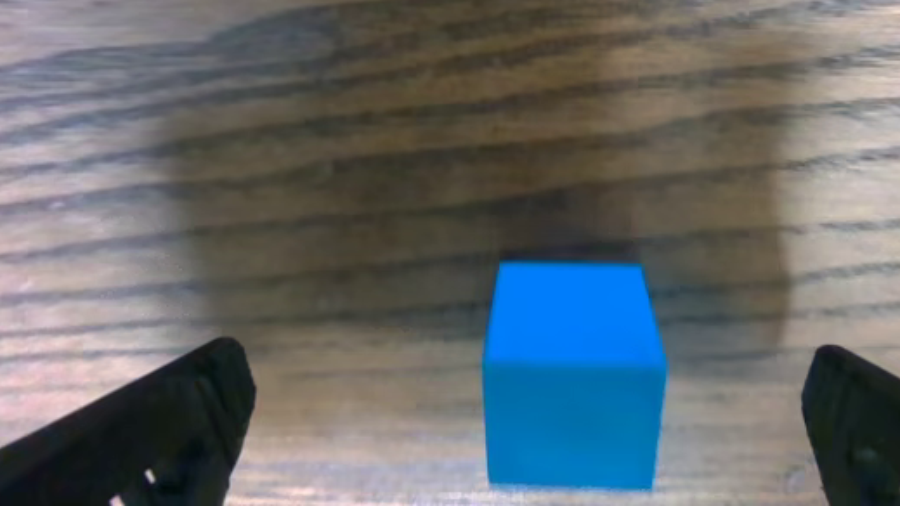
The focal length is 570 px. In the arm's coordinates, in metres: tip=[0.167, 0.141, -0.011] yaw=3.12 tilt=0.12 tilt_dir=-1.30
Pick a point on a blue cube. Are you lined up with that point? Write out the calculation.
Blue cube: pixel (573, 371)
Spot straight below the gripper: (526, 374)
Error right in the picture ~ 0.007 m
Error up in the picture ~ 0.014 m
Picture right, in the arm's axes = (cos(yaw), sin(yaw)) = (cos(3.12), sin(3.12)) = (-1.000, 0.022)
Picture up, in the arm's axes = (-sin(yaw), cos(yaw)) = (-0.022, -1.000)
Move = error right * picture right + error up * picture up = 0.007 * (-1.000, 0.022) + 0.014 * (-0.022, -1.000) = (-0.007, -0.014) m
Target = tip + move = (0.167, 0.141) + (-0.007, -0.014) = (0.160, 0.127) m
Length of the move = sqrt((-0.007)**2 + (-0.014)**2) = 0.016 m
Lined up (within 0.02 m)? 0.016 < 0.02, so yes
